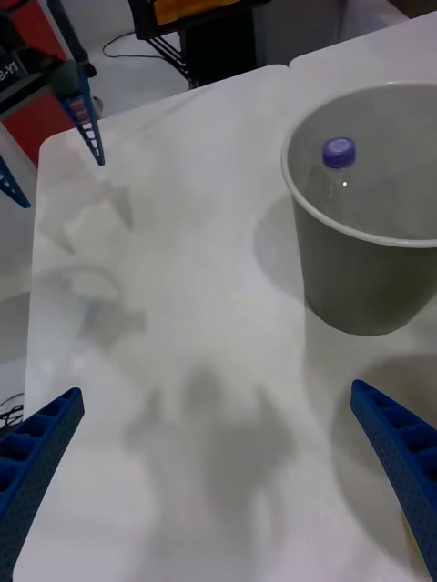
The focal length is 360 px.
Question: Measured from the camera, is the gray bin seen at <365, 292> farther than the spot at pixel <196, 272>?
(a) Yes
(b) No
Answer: (b) No

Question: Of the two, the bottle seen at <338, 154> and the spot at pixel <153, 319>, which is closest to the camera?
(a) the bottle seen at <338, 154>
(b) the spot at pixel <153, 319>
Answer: (a) the bottle seen at <338, 154>

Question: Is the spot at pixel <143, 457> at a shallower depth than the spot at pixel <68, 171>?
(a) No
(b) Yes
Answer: (b) Yes

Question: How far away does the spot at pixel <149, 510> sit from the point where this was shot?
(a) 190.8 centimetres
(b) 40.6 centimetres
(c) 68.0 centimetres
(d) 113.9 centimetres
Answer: (b) 40.6 centimetres

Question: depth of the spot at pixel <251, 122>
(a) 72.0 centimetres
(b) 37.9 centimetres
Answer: (a) 72.0 centimetres

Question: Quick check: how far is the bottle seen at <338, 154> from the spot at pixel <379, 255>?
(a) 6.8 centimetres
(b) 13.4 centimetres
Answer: (b) 13.4 centimetres

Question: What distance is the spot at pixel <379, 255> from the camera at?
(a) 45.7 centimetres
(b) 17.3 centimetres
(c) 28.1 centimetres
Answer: (c) 28.1 centimetres

